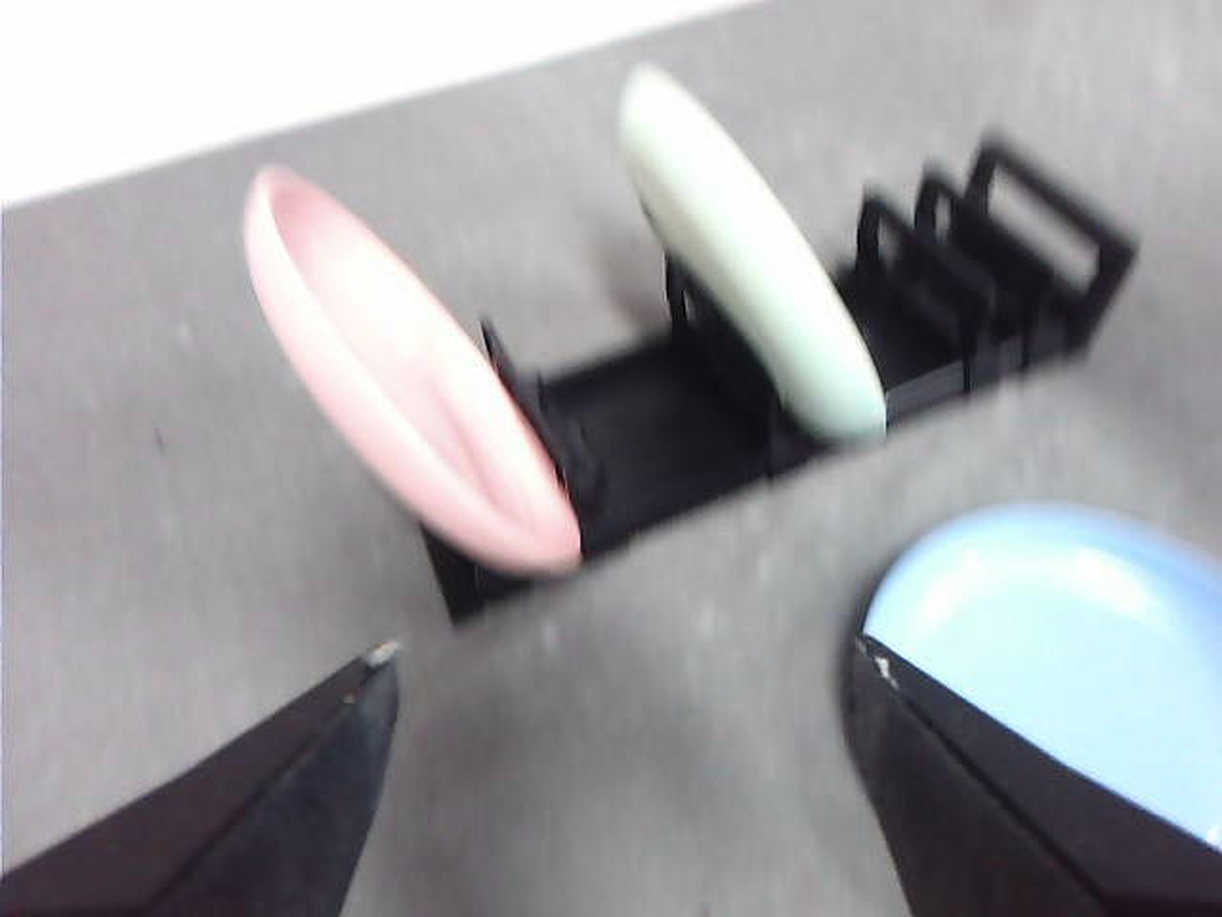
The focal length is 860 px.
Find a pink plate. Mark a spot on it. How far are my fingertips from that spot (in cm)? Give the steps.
Where the fingertips would meet: at (632, 667), depth ~ 12.3 cm
Pink plate: at (426, 457), depth ~ 29.3 cm
Ahead = object depth - fingertip depth = 29.3 - 12.3 = 17.0 cm
Right of the fingertips ~ -6.8 cm
Down from the fingertips ~ -3.0 cm
Straight-line distance = sqrt(ahead**2 + right**2 + down**2) = sqrt(17.0**2 + (-6.8)**2 + (-3.0)**2) = 18.6 cm
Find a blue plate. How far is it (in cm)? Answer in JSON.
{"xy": [1072, 621], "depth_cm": 41.4}
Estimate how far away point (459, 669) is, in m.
0.400
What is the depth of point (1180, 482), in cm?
46.4
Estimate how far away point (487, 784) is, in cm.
36.9
